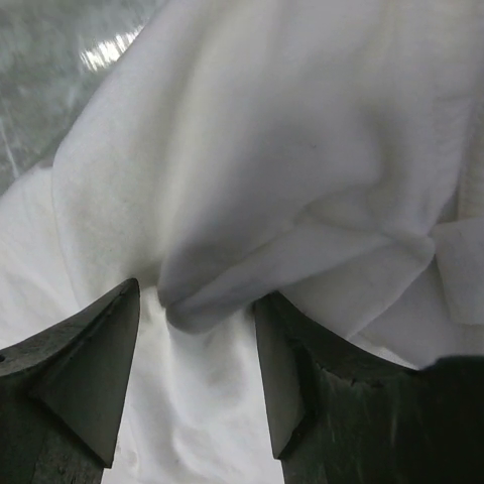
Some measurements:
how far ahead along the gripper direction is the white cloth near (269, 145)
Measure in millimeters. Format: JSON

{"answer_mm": 18}

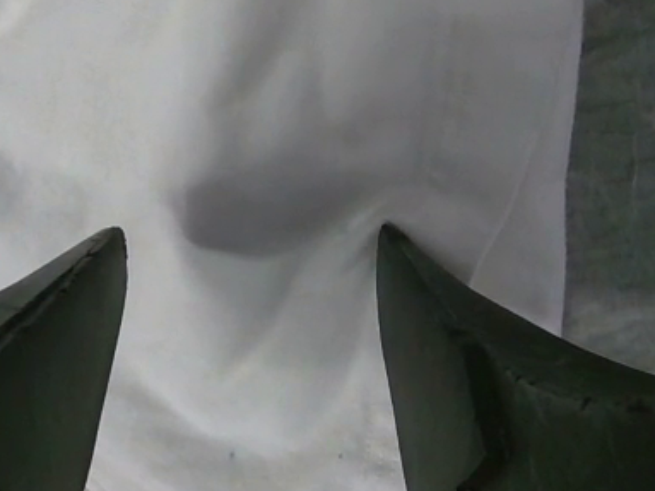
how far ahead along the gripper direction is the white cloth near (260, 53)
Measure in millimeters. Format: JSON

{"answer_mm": 23}

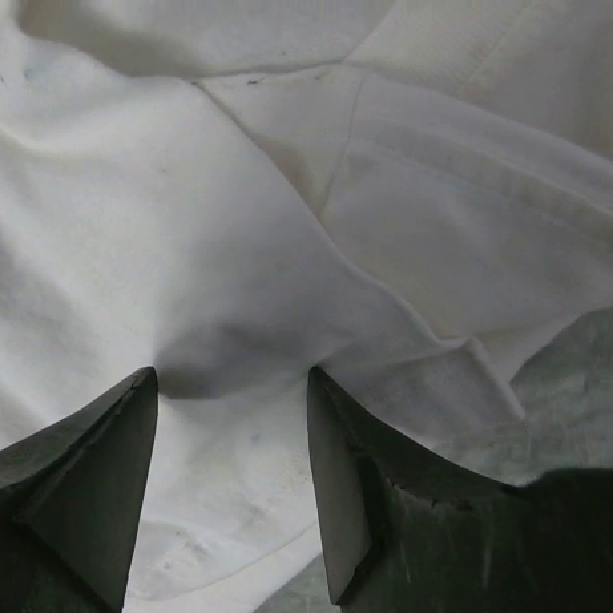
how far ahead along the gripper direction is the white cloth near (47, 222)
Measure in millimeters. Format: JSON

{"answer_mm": 34}

